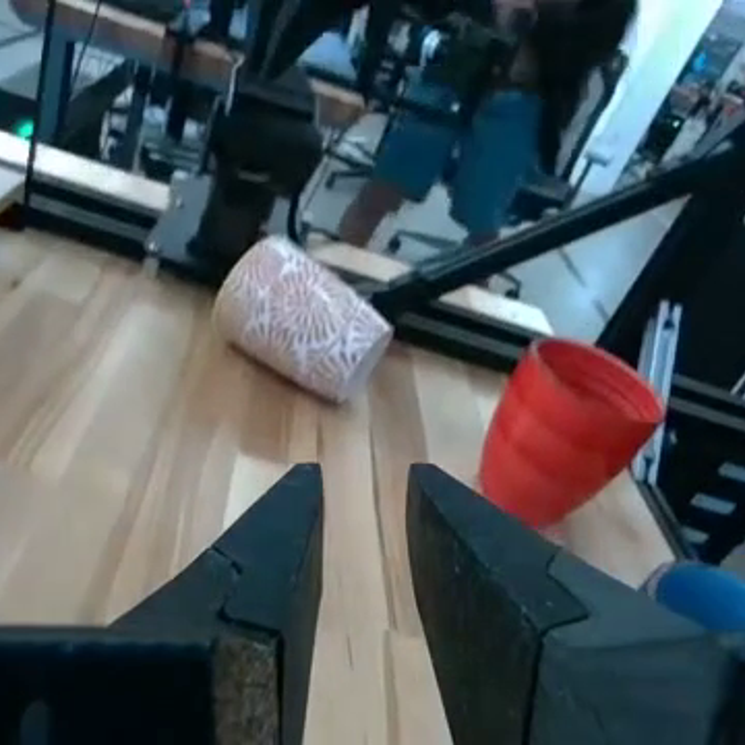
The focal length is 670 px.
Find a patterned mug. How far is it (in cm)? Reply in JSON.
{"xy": [294, 317], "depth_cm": 45.5}
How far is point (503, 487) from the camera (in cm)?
43.1
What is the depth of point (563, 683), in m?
0.056
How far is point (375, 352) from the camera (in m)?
0.469
